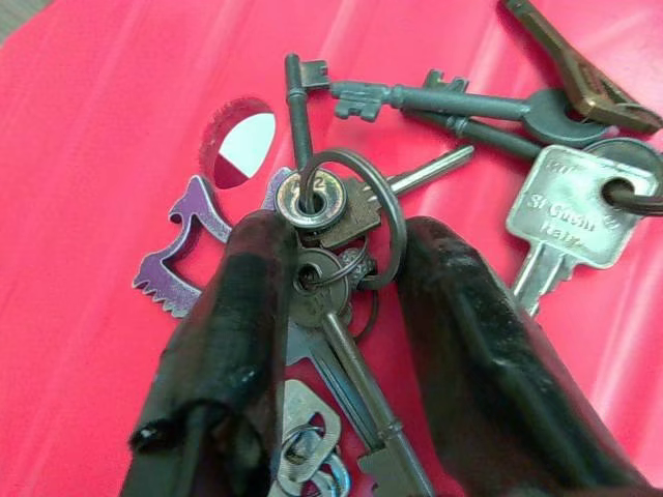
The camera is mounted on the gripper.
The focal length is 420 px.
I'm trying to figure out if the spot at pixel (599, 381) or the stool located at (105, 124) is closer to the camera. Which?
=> The spot at pixel (599, 381)
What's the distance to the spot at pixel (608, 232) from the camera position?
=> Roughly 9.3 centimeters
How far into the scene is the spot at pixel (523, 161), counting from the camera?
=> Roughly 10.7 centimeters
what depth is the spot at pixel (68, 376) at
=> Roughly 13.3 centimeters
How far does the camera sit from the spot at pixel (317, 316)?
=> Roughly 10.9 centimeters
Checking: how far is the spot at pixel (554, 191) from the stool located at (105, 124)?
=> Roughly 15.1 centimeters
